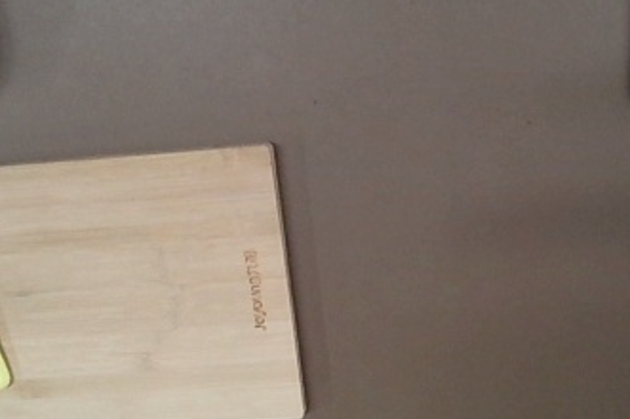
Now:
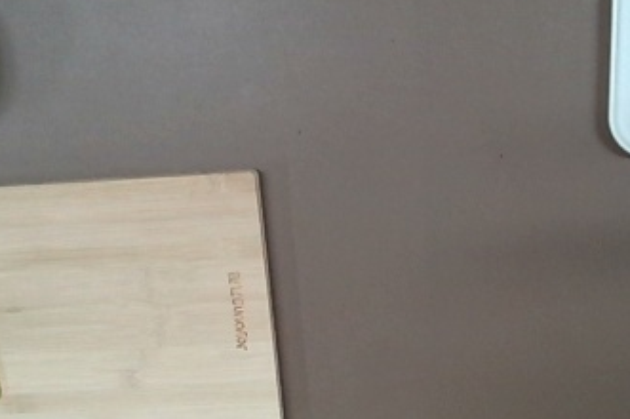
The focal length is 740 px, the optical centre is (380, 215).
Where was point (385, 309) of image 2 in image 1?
[408, 285]
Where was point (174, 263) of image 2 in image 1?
[187, 242]
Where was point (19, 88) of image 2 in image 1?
[19, 61]
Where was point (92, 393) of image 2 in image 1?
[107, 377]
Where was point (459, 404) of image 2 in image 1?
[486, 381]
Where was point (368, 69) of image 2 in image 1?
[387, 33]
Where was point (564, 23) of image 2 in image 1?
out of view
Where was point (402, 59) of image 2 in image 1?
[423, 23]
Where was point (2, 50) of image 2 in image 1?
out of view
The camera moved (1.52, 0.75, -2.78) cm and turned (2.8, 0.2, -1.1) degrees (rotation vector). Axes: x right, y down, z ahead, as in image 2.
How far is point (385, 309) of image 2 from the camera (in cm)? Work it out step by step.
In image 1: (408, 285)
Lens distortion: small
Without the rotation = (408, 285) rotated by (-2.8, -0.2, 1.1) degrees = (404, 322)
Disparity in x = 404 - 385 = 19 px
Pixels from centre = 404 - 380 = 24 px
Depth = (focal length * move right - pixels from centre * move ahead) / disparity = (740 * 1.52 - 24 * (-2.78)) / 19 = (1124.8 - (-66.72)) / 19 = 1191.52 / 19 = 62.7 cm
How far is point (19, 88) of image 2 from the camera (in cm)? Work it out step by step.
In image 1: (19, 61)
Lens distortion: small
Without the rotation = (19, 61) rotated by (-2.8, -0.2, 1.1) degrees = (22, 91)
Disparity in x = 22 - 19 = 3 px, too small to triangulate
Depth by eye: about 60.8 cm
